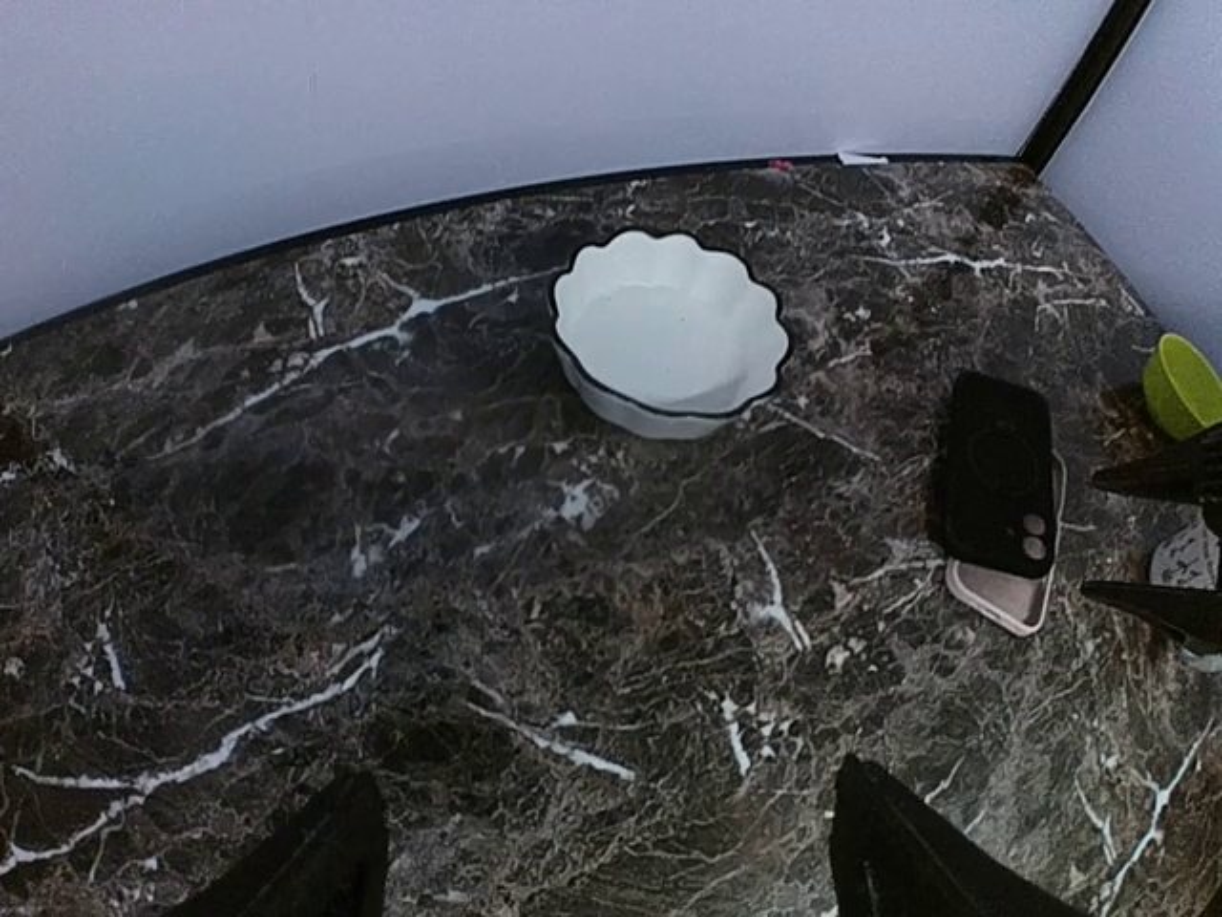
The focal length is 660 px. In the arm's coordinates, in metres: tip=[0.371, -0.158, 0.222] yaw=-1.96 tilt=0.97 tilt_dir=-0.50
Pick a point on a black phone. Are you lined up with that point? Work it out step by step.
Black phone: pixel (999, 511)
Spot straight below the gripper: (536, 816)
Error right in the picture ≈ 0.268 m
Error up in the picture ≈ 0.150 m
Picture right, in the arm's axes = (cos(yaw), sin(yaw)) = (cos(-1.96), sin(-1.96)) = (-0.379, -0.925)
Picture up, in the arm's axes = (-sin(yaw), cos(yaw)) = (0.925, -0.379)
Move = error right × picture right + error up × picture up = 0.268 × (-0.379, -0.925) + 0.150 × (0.925, -0.379) = (0.037, -0.305) m
New position = tip + move = (0.371, -0.158) + (0.037, -0.305) = (0.408, -0.463) m
Distance to move = √(0.037² + (-0.305)²) = 0.307 m
Lined up (within 0.02 m)? 0.307 ≥ 0.02, so no
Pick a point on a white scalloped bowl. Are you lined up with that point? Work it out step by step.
White scalloped bowl: pixel (669, 335)
Spot straight below the gripper: (536, 816)
Error right in the picture ≈ 0.070 m
Error up in the picture ≈ 0.269 m
Picture right, in the arm's axes = (cos(yaw), sin(yaw)) = (cos(-1.96), sin(-1.96)) = (-0.379, -0.925)
Picture up, in the arm's axes = (-sin(yaw), cos(yaw)) = (0.925, -0.379)
Move = error right × picture right + error up × picture up = 0.070 × (-0.379, -0.925) + 0.269 × (0.925, -0.379) = (0.222, -0.167) m
New position = tip + move = (0.371, -0.158) + (0.222, -0.167) = (0.593, -0.325) m
Distance to move = √(0.222² + (-0.167)²) = 0.278 m
Lined up (within 0.02 m)? 0.278 ≥ 0.02, so no
